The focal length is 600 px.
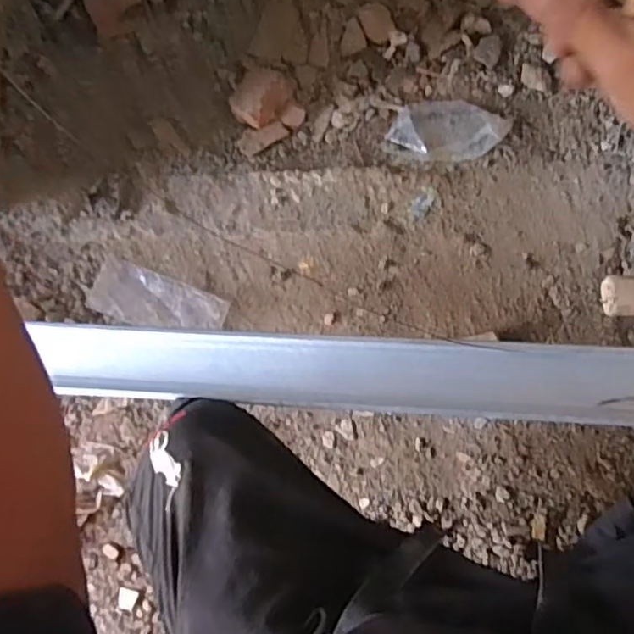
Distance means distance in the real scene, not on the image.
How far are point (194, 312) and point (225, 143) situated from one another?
26.5 cm

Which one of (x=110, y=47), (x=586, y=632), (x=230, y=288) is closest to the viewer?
(x=586, y=632)

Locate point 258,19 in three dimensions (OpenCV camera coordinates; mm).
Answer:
(-91, -482, 972)

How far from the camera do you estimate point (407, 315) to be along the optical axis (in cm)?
81.3

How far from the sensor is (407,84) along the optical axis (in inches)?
36.13

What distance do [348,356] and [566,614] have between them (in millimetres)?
298

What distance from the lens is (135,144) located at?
926 millimetres

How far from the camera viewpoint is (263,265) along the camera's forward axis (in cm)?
86.1

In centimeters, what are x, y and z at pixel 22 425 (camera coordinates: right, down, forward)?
(-12.7, 4.7, 28.0)

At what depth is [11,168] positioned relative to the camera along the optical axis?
92.1 centimetres

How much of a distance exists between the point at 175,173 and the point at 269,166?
0.462ft

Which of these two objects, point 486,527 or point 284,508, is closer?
point 284,508

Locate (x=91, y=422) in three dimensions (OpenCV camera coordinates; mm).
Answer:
(-302, 143, 862)

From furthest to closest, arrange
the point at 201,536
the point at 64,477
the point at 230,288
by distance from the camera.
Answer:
the point at 230,288 → the point at 201,536 → the point at 64,477

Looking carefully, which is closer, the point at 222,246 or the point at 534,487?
the point at 534,487

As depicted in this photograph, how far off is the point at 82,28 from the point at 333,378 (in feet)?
2.436

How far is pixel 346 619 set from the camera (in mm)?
461

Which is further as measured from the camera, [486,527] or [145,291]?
[145,291]

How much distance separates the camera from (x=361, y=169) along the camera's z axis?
2.830 feet

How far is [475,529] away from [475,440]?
110 mm

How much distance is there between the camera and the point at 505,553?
2.411 feet

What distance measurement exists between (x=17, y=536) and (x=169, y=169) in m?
0.710

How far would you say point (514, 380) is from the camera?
587 mm
